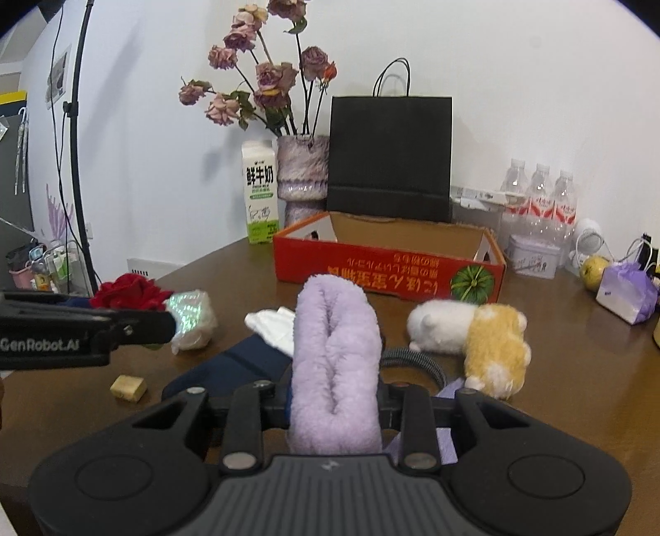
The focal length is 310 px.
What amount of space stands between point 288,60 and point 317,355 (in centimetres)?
81.5

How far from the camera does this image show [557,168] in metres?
0.532

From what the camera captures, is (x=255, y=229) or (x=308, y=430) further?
(x=255, y=229)

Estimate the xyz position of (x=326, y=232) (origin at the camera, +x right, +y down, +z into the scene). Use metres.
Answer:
(-0.007, -0.070, 0.611)

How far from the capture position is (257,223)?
0.665m

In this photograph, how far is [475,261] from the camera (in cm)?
34.9

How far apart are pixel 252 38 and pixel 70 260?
1638mm

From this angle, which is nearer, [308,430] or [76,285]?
[308,430]

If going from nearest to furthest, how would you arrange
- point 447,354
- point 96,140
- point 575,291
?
point 447,354, point 575,291, point 96,140

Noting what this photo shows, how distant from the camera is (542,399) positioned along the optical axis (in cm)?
21.1

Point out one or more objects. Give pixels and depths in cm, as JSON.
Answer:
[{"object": "purple slipper", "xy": [334, 368], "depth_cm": 10.3}]

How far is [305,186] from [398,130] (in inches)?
8.90

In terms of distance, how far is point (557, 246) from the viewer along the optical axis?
0.536 m

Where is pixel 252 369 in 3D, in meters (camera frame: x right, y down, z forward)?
(-0.060, 0.078, 0.225)

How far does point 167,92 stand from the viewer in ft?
2.691

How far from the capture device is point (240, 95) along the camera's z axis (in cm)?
59.8

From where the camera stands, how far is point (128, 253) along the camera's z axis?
1.134 m

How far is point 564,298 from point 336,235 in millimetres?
466
